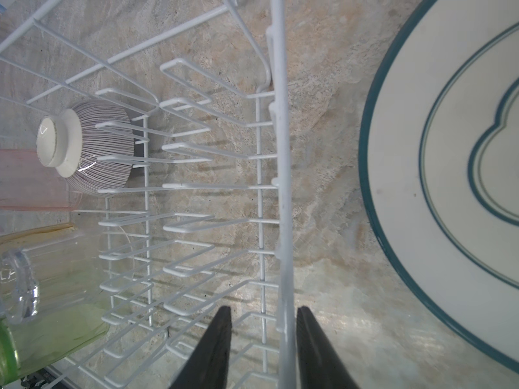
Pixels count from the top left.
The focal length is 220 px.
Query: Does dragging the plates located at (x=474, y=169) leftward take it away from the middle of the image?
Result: no
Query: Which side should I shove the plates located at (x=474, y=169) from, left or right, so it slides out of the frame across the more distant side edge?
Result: right
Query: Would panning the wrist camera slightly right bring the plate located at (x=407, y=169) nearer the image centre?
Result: yes
